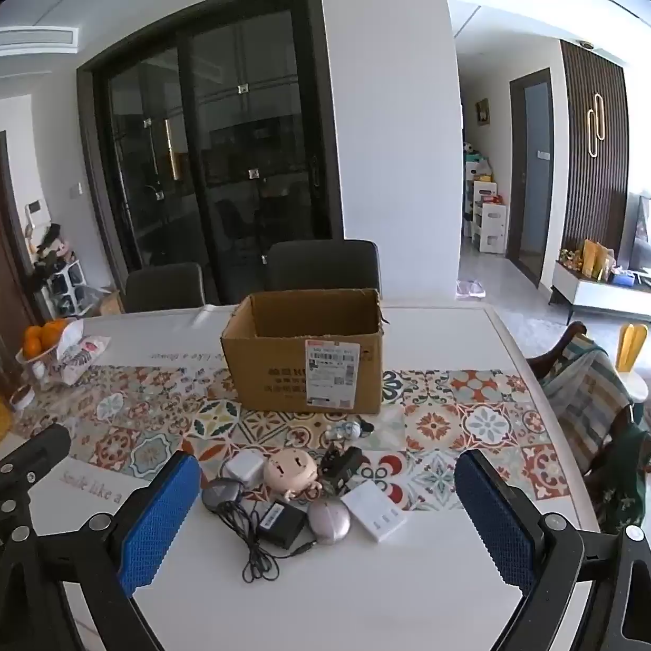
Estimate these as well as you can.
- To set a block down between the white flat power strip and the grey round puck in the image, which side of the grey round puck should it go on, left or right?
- Right
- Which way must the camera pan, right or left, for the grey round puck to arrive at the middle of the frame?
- Left
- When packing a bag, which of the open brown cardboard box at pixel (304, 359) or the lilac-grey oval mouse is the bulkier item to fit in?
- The open brown cardboard box
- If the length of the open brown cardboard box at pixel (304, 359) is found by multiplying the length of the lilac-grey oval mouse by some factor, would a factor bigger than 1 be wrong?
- No
